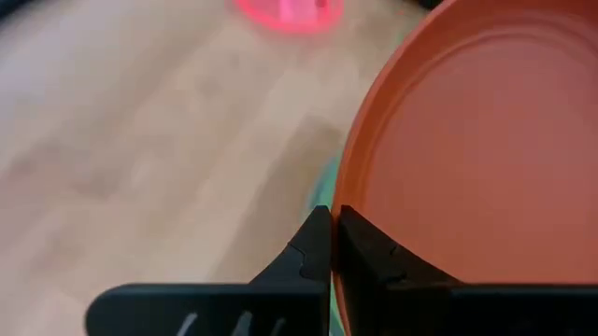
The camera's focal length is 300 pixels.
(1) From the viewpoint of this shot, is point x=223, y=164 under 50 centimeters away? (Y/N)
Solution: Y
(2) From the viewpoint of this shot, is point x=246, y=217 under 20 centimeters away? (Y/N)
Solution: N
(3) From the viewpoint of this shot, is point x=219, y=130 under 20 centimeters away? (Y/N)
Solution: N
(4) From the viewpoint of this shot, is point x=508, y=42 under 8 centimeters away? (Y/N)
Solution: N
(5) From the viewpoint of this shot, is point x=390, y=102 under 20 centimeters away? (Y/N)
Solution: Y
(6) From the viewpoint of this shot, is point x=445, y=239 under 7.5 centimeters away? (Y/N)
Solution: N
